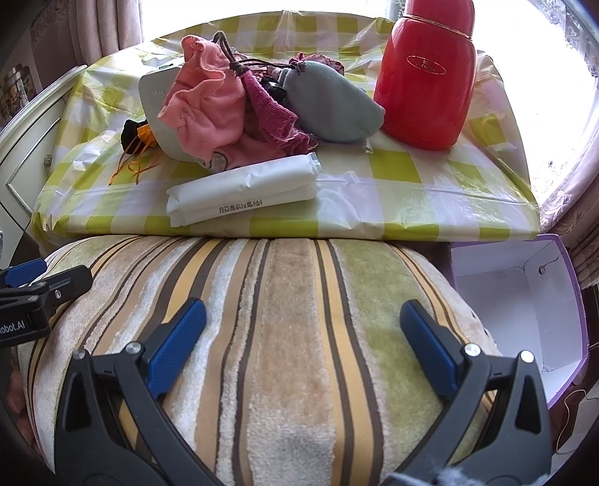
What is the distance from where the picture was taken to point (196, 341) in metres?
0.093

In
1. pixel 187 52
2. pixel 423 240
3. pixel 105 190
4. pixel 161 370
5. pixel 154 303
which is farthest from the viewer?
pixel 105 190

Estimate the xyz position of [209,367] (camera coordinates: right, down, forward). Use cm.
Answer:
(-4.1, 5.9, 8.5)

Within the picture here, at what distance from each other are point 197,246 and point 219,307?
0.069 meters

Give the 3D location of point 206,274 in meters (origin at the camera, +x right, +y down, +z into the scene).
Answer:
(-0.058, 0.024, 0.132)

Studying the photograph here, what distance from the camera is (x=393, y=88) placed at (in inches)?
8.89

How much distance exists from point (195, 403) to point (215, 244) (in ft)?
0.406

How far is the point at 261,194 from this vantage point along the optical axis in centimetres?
17.8

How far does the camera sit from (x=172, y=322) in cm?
8.2

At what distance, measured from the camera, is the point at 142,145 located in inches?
9.72

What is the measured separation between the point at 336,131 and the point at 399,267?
16.9 cm

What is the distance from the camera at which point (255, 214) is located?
0.193 meters

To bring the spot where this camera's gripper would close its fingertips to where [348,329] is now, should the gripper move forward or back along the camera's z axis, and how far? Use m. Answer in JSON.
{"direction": "back", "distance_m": 0.024}

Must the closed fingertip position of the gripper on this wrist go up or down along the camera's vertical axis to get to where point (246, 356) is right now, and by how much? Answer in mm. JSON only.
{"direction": "down", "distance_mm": 19}

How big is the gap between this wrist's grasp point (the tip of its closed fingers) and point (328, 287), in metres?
0.015

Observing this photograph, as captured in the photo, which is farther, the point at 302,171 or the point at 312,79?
the point at 312,79

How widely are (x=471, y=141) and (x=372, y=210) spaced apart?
27.2 cm

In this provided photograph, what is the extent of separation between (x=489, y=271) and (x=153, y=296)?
46.0cm

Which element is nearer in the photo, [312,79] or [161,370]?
[161,370]

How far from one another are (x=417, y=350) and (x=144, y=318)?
0.445 feet

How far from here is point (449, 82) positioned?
0.584ft

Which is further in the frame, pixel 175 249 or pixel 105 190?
pixel 105 190

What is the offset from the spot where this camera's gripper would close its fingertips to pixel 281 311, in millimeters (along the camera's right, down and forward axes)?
(-11, 3, -16)

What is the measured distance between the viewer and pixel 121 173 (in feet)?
0.792

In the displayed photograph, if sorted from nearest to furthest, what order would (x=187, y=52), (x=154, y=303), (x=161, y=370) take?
(x=161, y=370) → (x=154, y=303) → (x=187, y=52)

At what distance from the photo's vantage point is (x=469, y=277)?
0.994ft

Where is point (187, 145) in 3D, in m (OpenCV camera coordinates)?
(-0.094, -0.073, 0.163)
